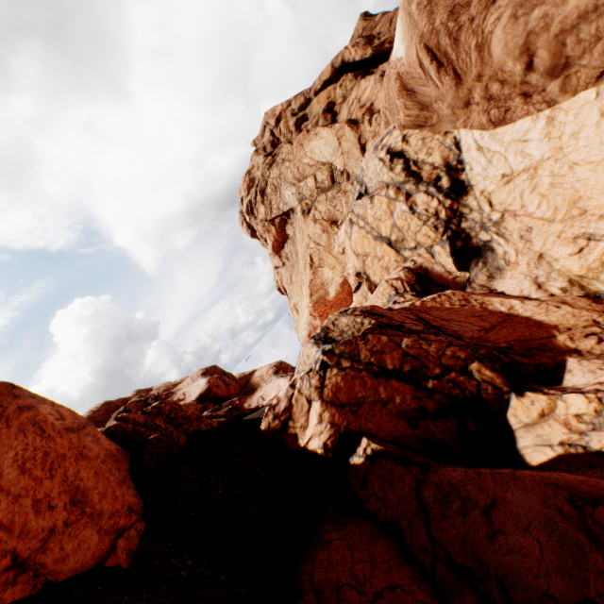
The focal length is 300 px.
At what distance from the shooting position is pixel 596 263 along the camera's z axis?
9289 mm

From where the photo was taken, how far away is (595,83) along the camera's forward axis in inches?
392

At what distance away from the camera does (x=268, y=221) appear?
35156 millimetres

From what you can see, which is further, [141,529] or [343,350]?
[343,350]

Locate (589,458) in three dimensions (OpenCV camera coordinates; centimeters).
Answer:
(523, 284, 550)

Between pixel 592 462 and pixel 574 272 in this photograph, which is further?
pixel 574 272

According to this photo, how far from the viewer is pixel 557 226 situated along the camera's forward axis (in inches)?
410

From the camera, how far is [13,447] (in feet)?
19.2

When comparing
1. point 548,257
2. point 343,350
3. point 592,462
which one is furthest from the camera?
point 548,257

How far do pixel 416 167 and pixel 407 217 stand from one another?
2622 mm

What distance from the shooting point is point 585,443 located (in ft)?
18.8

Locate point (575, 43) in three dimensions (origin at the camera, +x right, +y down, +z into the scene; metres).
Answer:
(8.76, -8.27, 9.68)

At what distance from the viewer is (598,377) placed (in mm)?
6605

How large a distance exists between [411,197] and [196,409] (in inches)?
1681

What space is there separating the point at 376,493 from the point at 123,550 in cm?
500

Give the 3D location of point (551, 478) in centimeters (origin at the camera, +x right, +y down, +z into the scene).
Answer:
(357, 253, 432)

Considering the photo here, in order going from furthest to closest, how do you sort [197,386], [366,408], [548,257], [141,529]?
[197,386] > [548,257] > [366,408] > [141,529]

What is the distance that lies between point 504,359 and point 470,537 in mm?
5317

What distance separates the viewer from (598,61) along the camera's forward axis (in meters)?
9.55

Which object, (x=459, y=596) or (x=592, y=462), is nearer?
(x=459, y=596)

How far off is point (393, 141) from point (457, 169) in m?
4.00

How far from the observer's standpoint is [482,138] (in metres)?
13.3

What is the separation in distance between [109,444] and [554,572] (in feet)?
29.2
